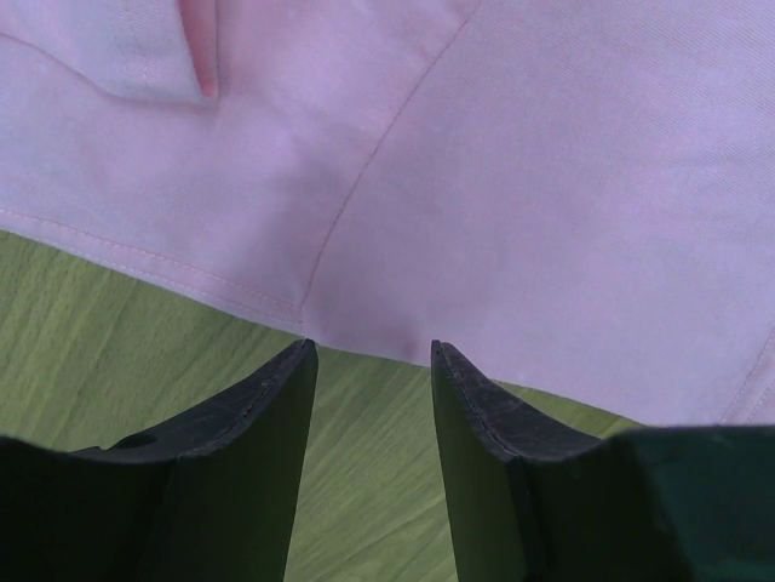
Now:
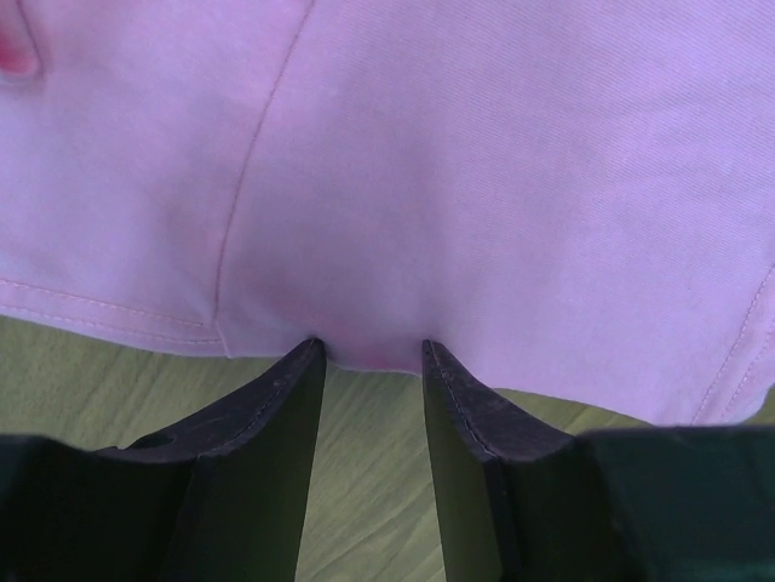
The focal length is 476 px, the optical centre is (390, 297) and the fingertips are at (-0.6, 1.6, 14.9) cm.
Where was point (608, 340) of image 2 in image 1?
[641, 357]
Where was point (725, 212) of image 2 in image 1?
[751, 255]
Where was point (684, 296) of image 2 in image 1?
[711, 324]
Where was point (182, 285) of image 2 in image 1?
[283, 270]
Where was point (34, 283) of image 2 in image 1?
[167, 255]
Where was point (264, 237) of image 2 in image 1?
[363, 239]
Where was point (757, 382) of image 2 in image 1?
[771, 406]
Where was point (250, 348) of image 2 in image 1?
[321, 333]
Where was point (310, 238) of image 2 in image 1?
[400, 244]
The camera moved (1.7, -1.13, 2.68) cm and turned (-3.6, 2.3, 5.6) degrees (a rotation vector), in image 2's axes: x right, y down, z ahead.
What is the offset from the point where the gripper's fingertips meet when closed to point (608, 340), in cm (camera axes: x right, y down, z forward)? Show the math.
Same point in image 1: (641, 357)
Lens distortion: small
With the camera's turn undone = (641, 357) rotated by (3.6, -2.3, -5.6) degrees = (619, 303)
Parallax in y = 303 - 340 = -37 px
Pixels from centre = 303 - 297 = 6 px
Depth = (focal length · move down - pixels from centre · move ahead) / parallax = (476 · (-1.13) - 6 · 2.68) / (-37) = (-537.88 - 16.08) / (-37) = -553.96 / (-37) = 15.0 cm
Right of the camera = (x - centre x) · depth / focal length = (608 - 390) · 15.0 / 476 = 6.9 cm
Down from the camera = (y - centre y) · depth / focal length = (340 - 297) · 15.0 / 476 = 1.4 cm
Offset = (right, down, depth) - fingertips = (6.9, 1.4, 15.0) - (-0.6, 1.6, 14.9) = (7.5, -0.2, 0.1) cm
Is that point where the fingertips would close? no
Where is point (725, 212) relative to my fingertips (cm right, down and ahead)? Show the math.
Same point in image 1: (751, 255)
Lens distortion: small
With the camera's turn undone = (751, 255) rotated by (3.6, -2.3, -5.6) degrees = (718, 193)
Parallax in y = 193 - 212 = -19 px
Pixels from centre = 193 - 297 = -104 px
Depth = (focal length · move down - pixels from centre · move ahead) / parallax = (476 · (-1.13) - (-104) · 2.68) / (-19) = (-537.88 - (-278.72)) / (-19) = -259.16 / (-19) = 13.6 cm
Right of the camera = (x - centre x) · depth / focal length = (725 - 390) · 13.6 / 476 = 9.6 cm
Down from the camera = (y - centre y) · depth / focal length = (212 - 297) · 13.6 / 476 = -2.4 cm
Offset = (right, down, depth) - fingertips = (9.6, -2.4, 13.6) - (-0.6, 1.6, 14.9) = (10.2, -4.0, -1.3) cm
Is that point where the fingertips would close? no
